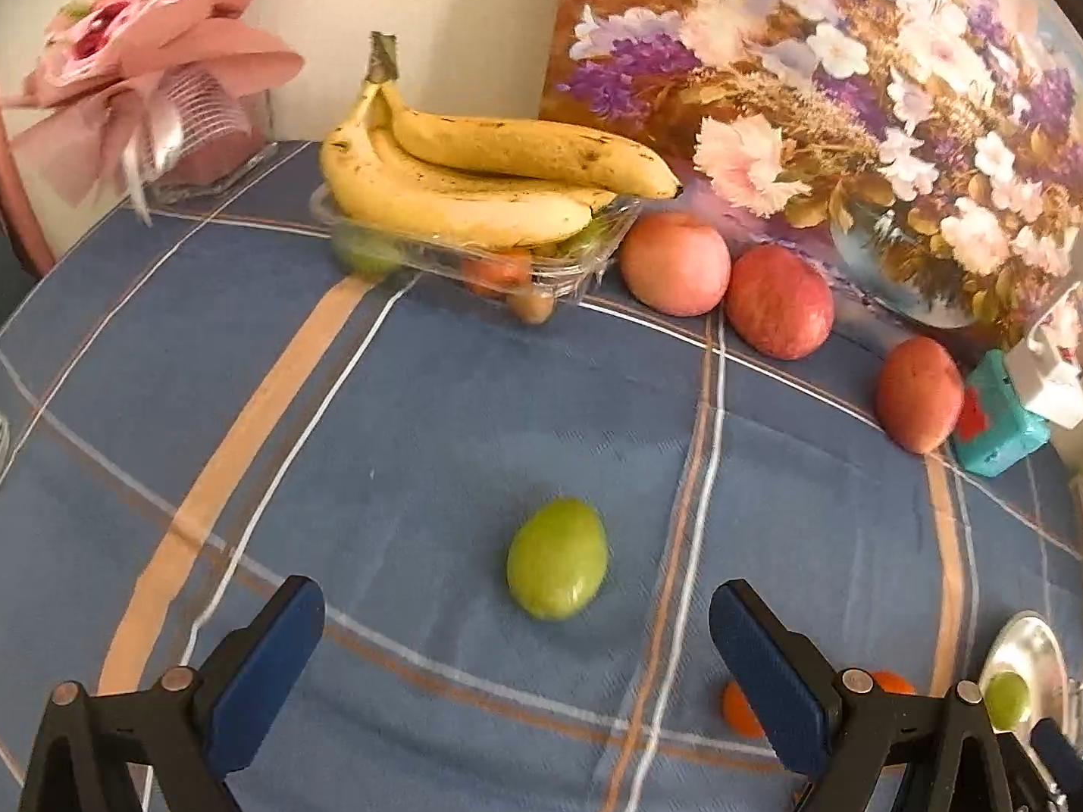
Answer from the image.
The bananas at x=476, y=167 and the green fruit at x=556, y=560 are 22.3 centimeters apart.
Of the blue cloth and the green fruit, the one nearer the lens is the green fruit.
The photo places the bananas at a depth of 24.2 centimeters.
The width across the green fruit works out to 4.9 centimeters.
